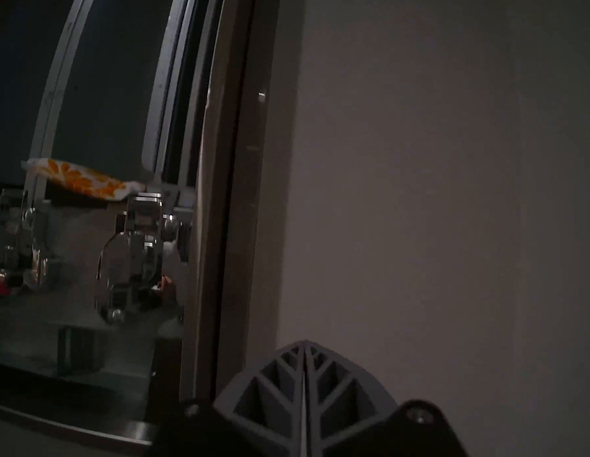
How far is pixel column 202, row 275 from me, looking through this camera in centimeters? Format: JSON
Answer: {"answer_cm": 22.6}
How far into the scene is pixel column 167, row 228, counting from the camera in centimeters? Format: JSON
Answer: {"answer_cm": 23.3}
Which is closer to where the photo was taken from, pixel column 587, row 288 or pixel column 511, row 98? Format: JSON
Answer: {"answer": "pixel column 587, row 288"}
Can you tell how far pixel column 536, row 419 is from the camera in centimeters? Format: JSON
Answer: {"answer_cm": 25.1}
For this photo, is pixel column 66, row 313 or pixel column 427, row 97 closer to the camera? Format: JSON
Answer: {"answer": "pixel column 66, row 313"}
